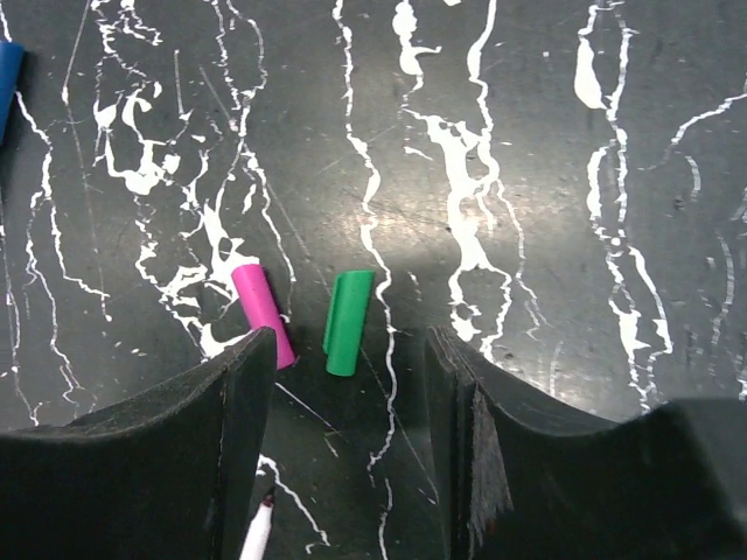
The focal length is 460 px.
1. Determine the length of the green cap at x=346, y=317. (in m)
Approximately 0.041 meters
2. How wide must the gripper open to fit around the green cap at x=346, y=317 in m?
Approximately 0.015 meters
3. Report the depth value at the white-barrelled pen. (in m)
Approximately 0.185 meters
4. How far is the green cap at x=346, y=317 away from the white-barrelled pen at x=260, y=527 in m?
Approximately 0.093 meters
